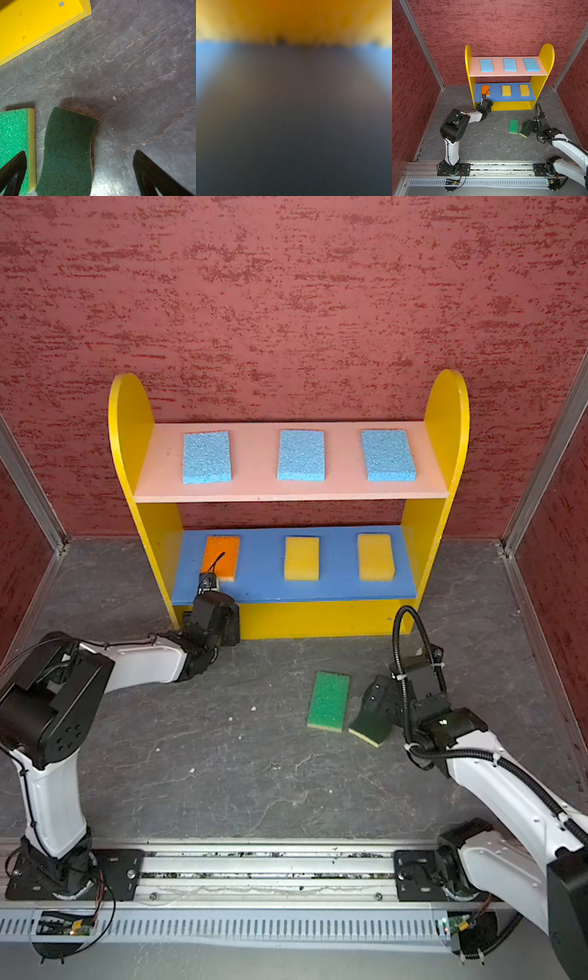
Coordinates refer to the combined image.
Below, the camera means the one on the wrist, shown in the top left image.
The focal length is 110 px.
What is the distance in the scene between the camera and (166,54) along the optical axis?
167 mm

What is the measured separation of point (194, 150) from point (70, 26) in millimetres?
240

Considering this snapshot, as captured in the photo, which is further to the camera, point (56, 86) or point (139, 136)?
point (56, 86)

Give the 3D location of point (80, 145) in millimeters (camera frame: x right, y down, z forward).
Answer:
(-22, 55, 138)

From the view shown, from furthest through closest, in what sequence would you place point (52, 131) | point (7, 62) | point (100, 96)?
point (7, 62)
point (100, 96)
point (52, 131)

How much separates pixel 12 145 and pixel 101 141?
134 millimetres

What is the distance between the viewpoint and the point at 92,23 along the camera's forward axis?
18.5 centimetres

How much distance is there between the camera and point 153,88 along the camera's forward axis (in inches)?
6.41

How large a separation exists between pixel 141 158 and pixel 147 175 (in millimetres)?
10

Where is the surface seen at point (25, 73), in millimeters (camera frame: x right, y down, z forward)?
(-137, -42, 186)

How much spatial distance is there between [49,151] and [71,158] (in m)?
0.03

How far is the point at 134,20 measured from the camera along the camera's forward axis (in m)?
0.18

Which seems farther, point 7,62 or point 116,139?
point 7,62

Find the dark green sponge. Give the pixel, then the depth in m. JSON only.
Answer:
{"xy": [67, 152], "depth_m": 0.136}

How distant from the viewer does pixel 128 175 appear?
0.15 meters

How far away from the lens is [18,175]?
0.07 m

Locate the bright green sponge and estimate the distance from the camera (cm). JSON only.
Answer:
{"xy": [11, 135], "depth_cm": 15.1}

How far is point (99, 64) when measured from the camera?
17.4cm

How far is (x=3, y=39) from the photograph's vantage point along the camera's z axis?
18.8 cm
